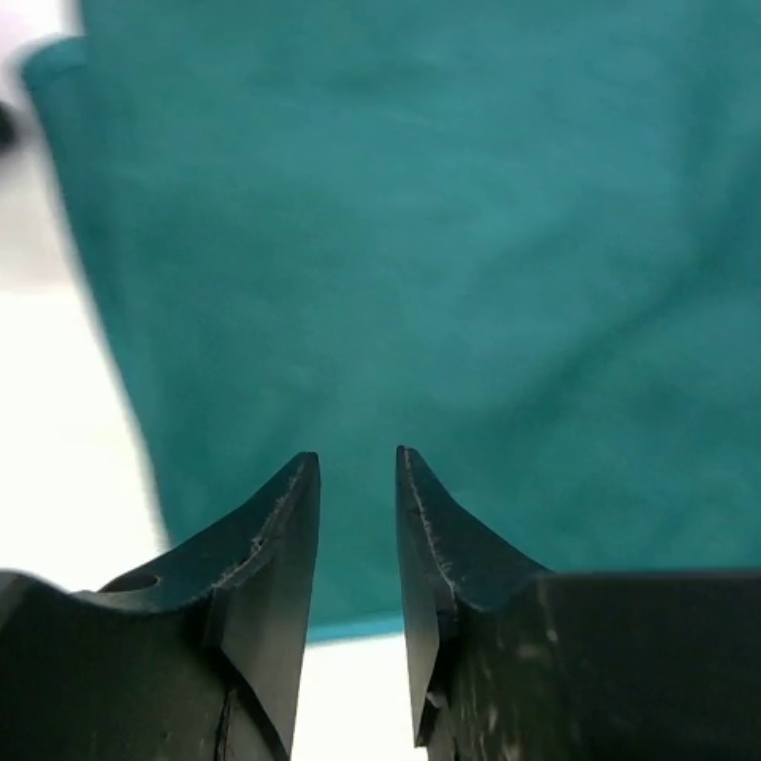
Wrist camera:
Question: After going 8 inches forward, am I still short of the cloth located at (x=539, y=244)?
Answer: No

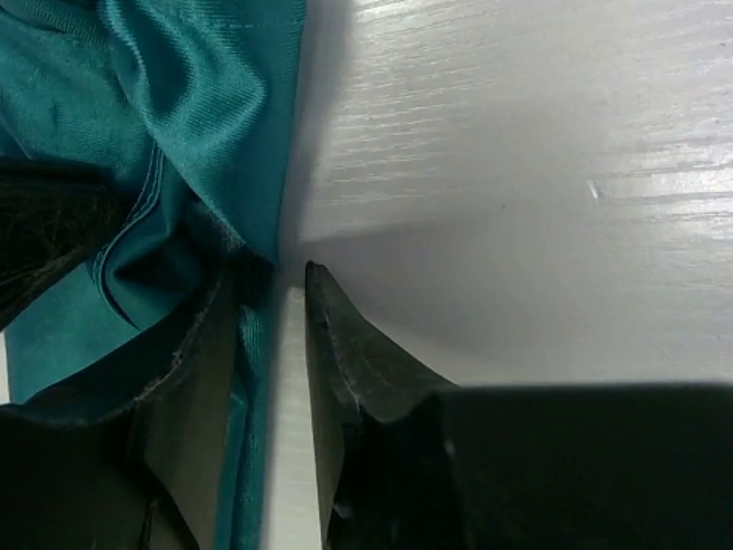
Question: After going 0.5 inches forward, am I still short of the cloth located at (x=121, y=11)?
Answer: Yes

